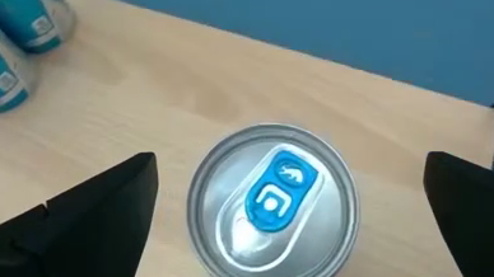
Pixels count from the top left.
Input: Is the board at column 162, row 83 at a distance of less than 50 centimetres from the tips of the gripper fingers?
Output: Yep.
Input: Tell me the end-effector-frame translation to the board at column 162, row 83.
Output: Left: 8.1 centimetres, then down: 4.3 centimetres, then forward: 20.8 centimetres.
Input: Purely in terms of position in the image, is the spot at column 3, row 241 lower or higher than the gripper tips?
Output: Lower.
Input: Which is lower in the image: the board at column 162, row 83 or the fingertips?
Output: The fingertips.
